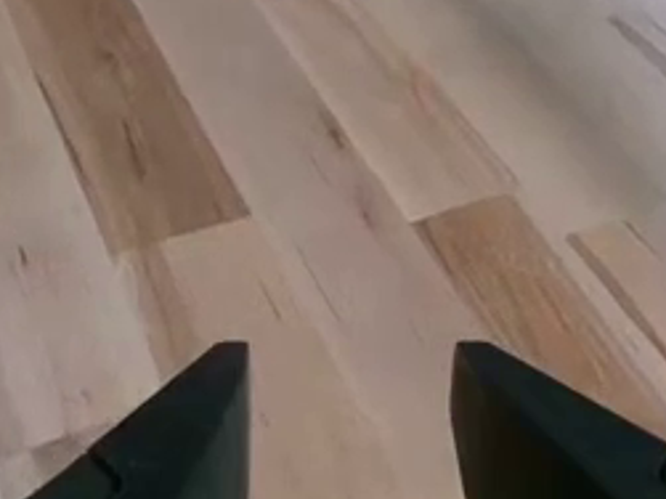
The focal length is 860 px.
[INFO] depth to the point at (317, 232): 25.5 centimetres
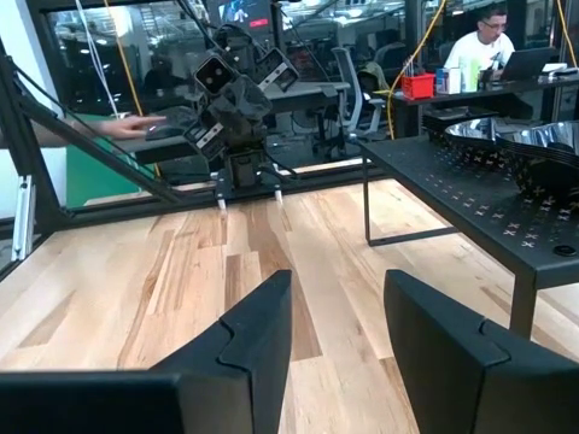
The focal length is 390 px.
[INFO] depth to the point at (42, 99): 66.7 centimetres
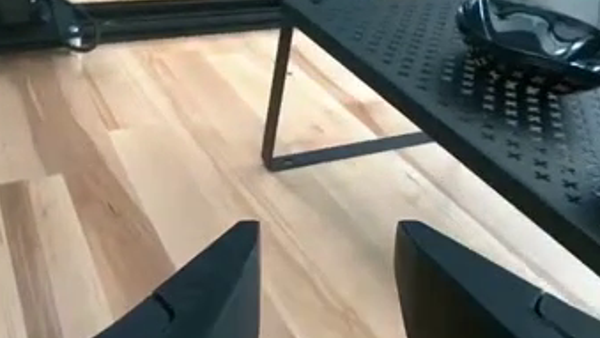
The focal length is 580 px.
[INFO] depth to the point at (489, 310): 7.0 centimetres
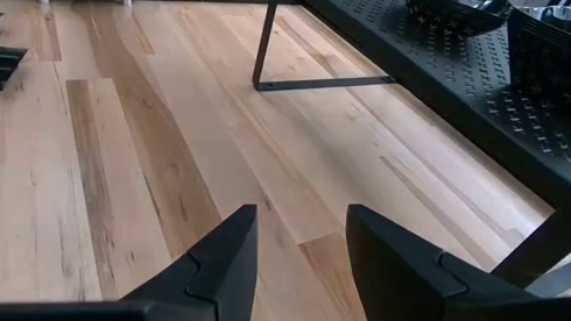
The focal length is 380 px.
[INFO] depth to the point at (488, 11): 26.9 centimetres
